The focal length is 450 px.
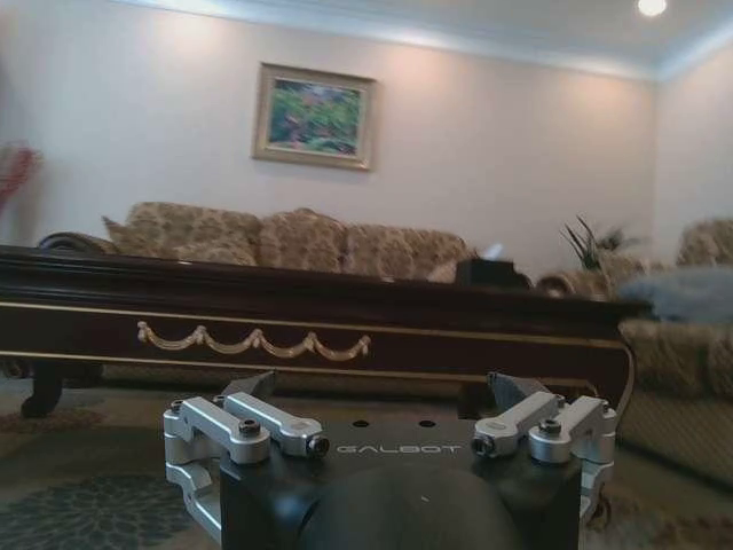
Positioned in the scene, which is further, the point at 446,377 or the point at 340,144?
the point at 340,144

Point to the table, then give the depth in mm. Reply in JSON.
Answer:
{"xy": [308, 315], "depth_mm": 900}

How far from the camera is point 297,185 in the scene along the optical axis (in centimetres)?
299.1

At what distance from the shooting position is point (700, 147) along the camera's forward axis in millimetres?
3002

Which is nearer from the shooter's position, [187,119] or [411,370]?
[411,370]

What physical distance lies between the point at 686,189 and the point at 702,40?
103.2cm

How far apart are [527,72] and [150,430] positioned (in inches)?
130.23

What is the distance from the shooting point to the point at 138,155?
9.374 ft

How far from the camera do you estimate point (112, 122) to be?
284.6 cm

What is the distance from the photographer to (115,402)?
67.55 inches

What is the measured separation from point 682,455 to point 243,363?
1311mm

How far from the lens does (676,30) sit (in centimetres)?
308.4

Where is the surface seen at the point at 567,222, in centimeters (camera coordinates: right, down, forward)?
(150.1, -40.3, 323.4)

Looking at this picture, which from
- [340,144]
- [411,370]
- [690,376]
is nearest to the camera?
[411,370]

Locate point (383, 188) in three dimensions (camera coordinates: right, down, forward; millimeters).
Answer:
(154, -614, 3067)

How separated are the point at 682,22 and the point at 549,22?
0.875m

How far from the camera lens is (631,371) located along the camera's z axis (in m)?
1.004

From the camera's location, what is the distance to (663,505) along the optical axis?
1103 mm
